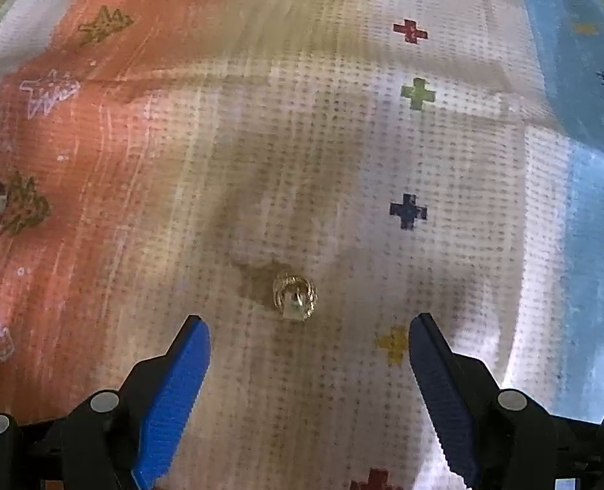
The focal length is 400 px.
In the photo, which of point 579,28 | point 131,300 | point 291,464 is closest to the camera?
point 291,464

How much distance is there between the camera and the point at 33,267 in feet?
0.52

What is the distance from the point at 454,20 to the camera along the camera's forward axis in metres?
0.20

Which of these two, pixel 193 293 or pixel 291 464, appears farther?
pixel 193 293

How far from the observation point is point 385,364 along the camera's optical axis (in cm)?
14.6

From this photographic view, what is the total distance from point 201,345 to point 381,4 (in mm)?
205

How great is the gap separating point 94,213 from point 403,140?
0.480 ft

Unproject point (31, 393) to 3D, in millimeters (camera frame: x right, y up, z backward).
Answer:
(-124, -69, -142)

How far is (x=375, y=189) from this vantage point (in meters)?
0.17

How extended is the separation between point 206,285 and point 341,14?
16.2cm

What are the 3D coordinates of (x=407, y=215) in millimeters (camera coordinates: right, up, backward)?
(45, 12, -164)

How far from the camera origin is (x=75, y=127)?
0.572 ft

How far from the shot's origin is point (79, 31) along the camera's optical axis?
0.659 ft

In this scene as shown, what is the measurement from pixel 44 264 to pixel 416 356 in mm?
164

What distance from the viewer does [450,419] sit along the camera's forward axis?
8.2 centimetres

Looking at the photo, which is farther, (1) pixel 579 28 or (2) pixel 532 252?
(1) pixel 579 28

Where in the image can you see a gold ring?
(295, 298)

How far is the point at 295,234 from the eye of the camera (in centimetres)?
16.4
